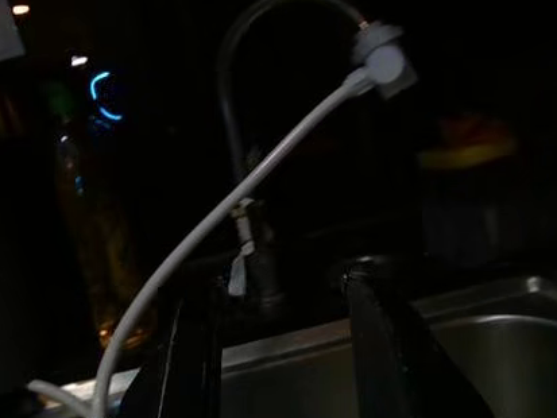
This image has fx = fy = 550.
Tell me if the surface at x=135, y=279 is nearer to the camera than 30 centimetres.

No.

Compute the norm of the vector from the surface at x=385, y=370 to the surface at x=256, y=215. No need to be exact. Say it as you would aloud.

Forty-four centimetres.

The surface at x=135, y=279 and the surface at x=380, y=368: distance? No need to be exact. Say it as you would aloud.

Fifty centimetres.

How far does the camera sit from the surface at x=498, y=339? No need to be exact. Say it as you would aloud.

Fifty-two centimetres.

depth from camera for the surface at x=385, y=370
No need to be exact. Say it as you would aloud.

Eight centimetres.

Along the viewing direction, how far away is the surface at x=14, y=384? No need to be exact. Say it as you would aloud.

Fifty centimetres.

